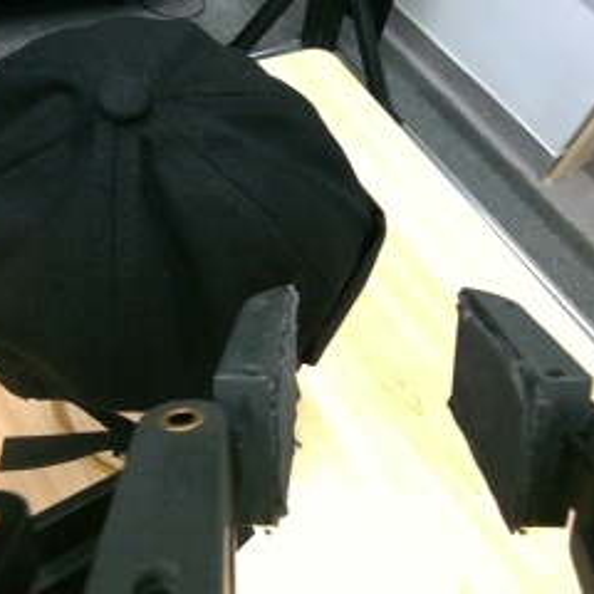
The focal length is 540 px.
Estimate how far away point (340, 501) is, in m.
0.370
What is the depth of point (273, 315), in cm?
9.2
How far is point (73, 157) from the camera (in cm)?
16.9
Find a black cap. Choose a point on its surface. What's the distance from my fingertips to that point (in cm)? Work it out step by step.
Where the fingertips would meet: pixel (373, 327), depth ≈ 11.2 cm
Black cap: pixel (132, 191), depth ≈ 16.7 cm
Forward = object depth - fingertip depth = 16.7 - 11.2 = 5.5 cm
Right of the fingertips ≈ -7.1 cm
Down from the fingertips ≈ -3.9 cm
Distance = sqrt(forward^2 + right^2 + down^2) = sqrt(5.5^2 + (-7.1)^2 + (-3.9)^2) = 9.8 cm
